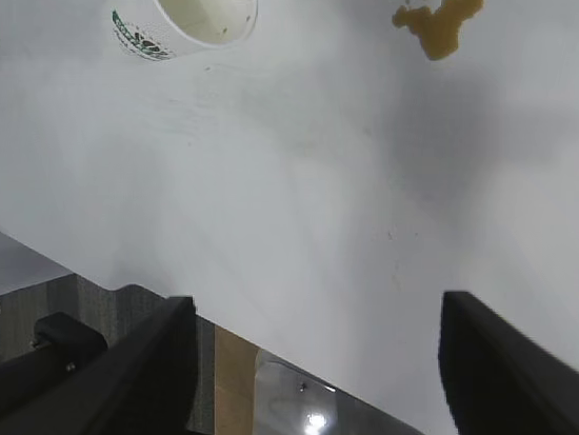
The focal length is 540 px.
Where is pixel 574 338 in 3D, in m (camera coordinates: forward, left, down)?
(0.284, -0.150, 0.064)

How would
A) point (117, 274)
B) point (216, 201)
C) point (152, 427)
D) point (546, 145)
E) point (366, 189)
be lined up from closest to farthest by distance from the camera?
point (152, 427), point (546, 145), point (366, 189), point (216, 201), point (117, 274)

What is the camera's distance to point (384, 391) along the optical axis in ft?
1.18

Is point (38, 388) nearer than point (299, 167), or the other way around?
point (299, 167)

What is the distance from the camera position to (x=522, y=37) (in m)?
0.27

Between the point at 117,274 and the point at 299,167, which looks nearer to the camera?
the point at 299,167

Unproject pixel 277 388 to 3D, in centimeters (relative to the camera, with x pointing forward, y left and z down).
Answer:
(53.2, 1.1, 16.5)

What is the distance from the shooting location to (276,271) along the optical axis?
15.87 inches

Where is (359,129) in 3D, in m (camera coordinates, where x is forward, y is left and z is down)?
(0.341, -0.045, -0.057)

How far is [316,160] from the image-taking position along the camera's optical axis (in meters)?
0.37

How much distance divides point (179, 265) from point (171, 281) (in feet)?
0.07

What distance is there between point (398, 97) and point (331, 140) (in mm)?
56

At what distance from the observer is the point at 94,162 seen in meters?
0.52

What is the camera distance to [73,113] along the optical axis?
53.2 cm

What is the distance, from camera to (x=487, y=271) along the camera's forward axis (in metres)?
0.31

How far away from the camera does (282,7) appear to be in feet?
1.19

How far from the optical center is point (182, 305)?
0.11m

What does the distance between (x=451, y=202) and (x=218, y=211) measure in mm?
192

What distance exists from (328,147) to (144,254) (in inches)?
8.80

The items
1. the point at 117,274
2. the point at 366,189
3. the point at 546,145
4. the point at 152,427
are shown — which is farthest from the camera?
the point at 117,274

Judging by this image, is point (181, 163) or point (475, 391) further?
point (181, 163)
